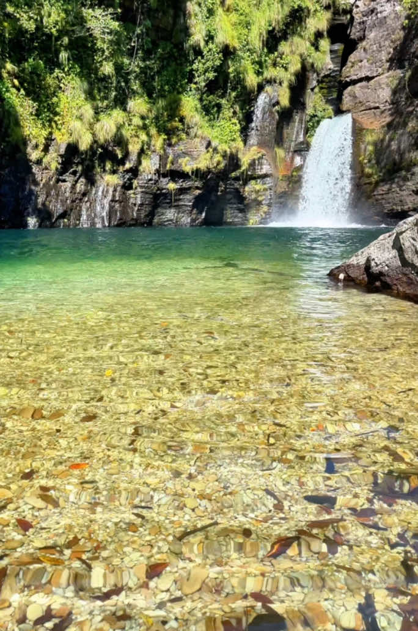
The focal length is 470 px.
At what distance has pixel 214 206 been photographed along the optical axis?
2447cm

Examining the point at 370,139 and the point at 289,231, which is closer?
the point at 289,231

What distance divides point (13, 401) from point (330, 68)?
28.0 metres

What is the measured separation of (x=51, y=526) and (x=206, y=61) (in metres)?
25.2

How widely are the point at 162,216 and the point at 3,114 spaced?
8.23 metres

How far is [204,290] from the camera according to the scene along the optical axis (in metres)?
7.00

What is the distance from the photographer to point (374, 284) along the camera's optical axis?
7.11 meters

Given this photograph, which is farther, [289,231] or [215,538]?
[289,231]

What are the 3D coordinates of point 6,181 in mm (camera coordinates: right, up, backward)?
(-8793, 5822, -20203)

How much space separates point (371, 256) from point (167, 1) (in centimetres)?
2093

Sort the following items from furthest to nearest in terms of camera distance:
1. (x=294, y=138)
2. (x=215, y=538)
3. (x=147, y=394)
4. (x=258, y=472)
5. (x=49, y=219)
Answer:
(x=294, y=138), (x=49, y=219), (x=147, y=394), (x=258, y=472), (x=215, y=538)

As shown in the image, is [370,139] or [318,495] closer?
[318,495]

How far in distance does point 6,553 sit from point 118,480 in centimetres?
57

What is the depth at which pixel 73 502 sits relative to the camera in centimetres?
204

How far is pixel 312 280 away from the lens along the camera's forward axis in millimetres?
7766

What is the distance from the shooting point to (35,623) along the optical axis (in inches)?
57.4

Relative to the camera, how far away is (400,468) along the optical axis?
2262 mm

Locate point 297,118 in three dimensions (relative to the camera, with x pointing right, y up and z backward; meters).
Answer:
(4.83, 10.78, -25.45)

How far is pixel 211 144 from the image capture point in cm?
2317

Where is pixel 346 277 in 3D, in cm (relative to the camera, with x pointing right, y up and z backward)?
(223, 61, -758)

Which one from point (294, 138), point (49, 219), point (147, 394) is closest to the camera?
point (147, 394)

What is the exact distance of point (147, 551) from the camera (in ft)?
5.75

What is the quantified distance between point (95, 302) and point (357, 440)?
4.33 meters
